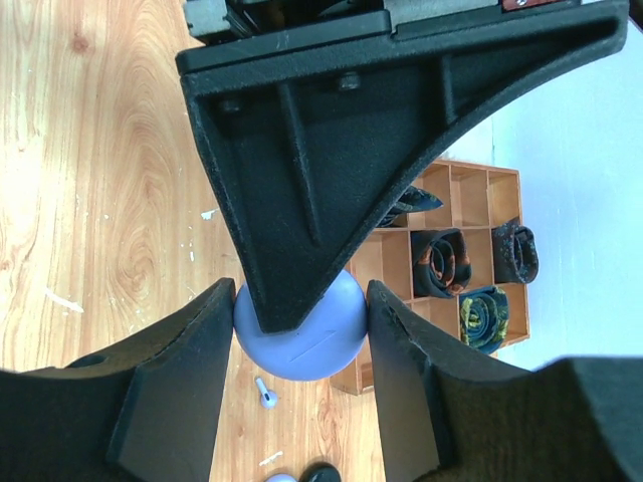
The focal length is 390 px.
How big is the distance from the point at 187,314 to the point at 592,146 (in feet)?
2.097

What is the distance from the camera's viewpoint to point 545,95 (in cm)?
60.9

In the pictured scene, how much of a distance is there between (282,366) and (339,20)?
0.110 m

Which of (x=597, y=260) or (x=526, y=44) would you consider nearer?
(x=526, y=44)

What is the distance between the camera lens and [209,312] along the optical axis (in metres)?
0.112

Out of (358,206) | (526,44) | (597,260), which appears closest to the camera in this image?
(526,44)

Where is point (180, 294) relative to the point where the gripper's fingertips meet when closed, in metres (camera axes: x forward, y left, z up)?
(0.204, 0.119, -0.031)

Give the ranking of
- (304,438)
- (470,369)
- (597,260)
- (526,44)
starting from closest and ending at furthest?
1. (470,369)
2. (526,44)
3. (304,438)
4. (597,260)

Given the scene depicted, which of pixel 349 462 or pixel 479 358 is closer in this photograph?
pixel 479 358

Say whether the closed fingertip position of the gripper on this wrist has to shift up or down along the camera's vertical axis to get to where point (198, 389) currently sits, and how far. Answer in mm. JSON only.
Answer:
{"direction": "down", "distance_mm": 20}

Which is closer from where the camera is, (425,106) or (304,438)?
(425,106)

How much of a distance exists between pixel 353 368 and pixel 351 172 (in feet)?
1.097

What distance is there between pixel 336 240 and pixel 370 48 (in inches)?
2.08

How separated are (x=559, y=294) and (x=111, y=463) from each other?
657 millimetres

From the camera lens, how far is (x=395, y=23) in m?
0.086

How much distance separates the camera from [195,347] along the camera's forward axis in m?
0.100

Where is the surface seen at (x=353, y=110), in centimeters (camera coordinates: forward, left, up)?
(10.1, -0.9, 3.3)

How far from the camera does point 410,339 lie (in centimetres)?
9.0

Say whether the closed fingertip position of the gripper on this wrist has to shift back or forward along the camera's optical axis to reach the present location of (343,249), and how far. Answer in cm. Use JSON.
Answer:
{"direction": "back", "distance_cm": 3.1}

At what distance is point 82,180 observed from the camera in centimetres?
31.5

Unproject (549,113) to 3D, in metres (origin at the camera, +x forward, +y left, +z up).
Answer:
(0.605, -0.360, 0.195)

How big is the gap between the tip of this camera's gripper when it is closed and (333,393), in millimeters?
332

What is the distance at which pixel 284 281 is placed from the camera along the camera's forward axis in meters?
0.123

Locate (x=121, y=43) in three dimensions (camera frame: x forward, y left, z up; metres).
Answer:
(0.337, 0.172, 0.170)

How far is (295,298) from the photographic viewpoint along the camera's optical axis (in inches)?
4.92

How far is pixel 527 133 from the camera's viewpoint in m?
0.631

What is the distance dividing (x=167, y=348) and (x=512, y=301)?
24.50 inches
